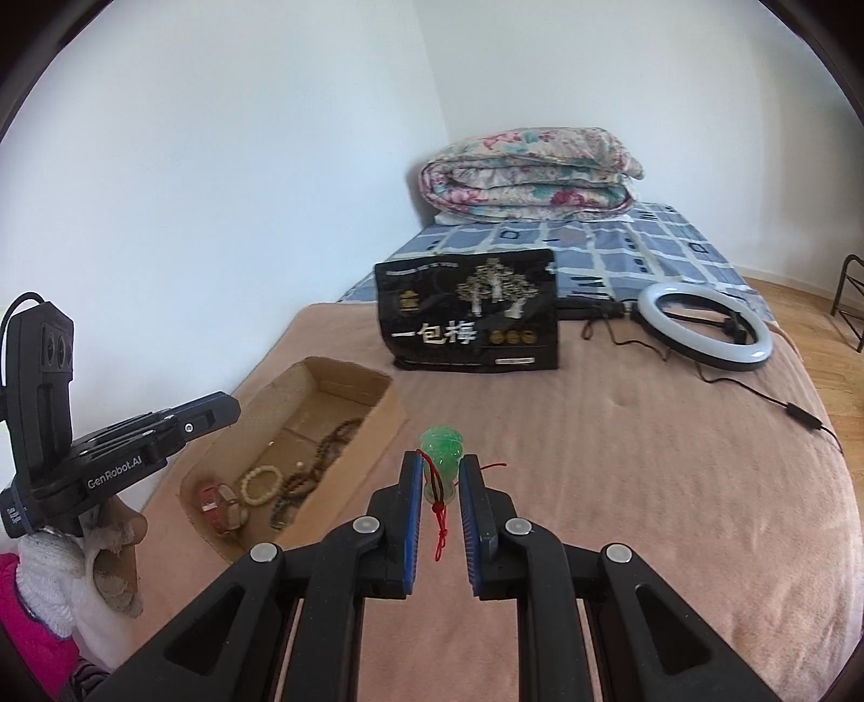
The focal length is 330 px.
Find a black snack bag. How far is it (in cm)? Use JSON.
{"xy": [466, 313], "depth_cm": 41.2}
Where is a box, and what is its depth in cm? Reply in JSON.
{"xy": [280, 430], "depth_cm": 41.3}
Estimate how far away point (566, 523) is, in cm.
25.5
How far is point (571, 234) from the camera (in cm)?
83.8
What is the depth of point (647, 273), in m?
0.60
